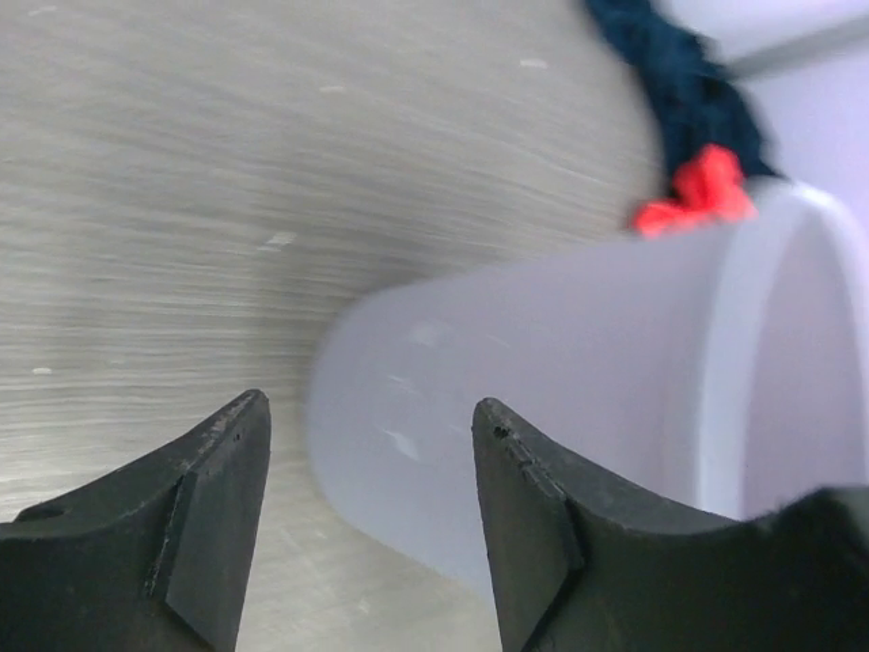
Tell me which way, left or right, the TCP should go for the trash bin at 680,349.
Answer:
Right.
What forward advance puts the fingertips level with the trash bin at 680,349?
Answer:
0.040 metres.
